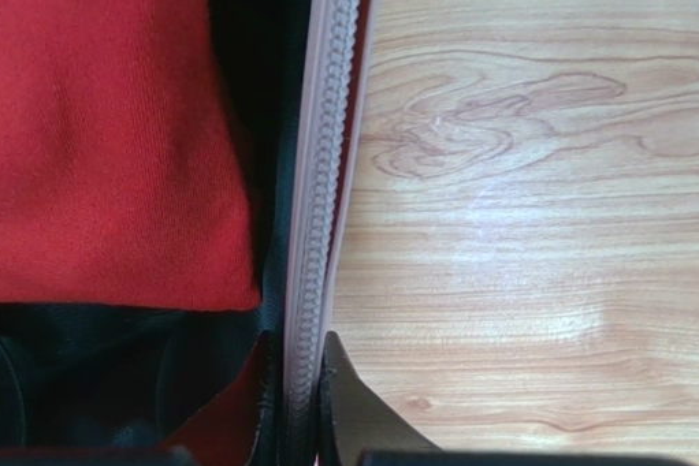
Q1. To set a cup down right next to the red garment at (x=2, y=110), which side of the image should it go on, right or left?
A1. Left

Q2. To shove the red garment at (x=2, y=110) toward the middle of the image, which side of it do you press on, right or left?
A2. Left

